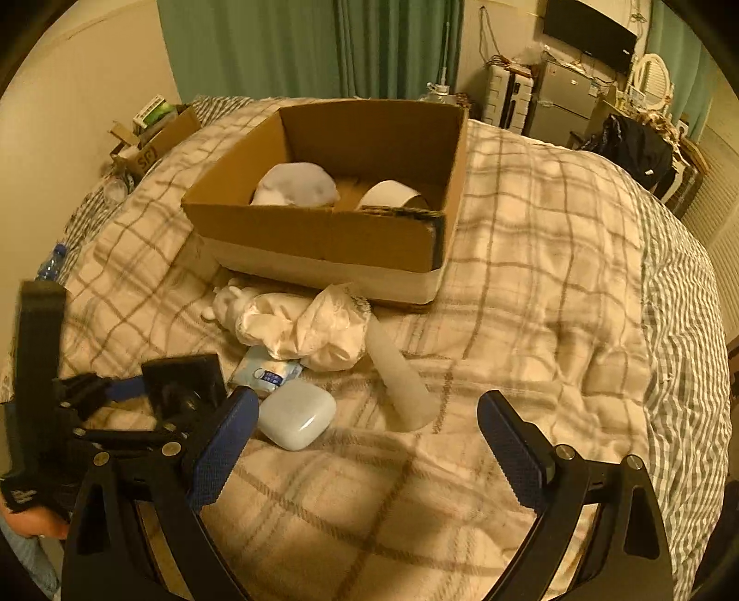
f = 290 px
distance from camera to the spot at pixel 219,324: 26.0cm
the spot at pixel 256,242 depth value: 20.9cm
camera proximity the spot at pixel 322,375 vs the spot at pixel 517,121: the spot at pixel 322,375
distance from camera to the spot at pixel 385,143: 29.3cm
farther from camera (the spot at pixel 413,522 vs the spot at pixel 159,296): the spot at pixel 159,296
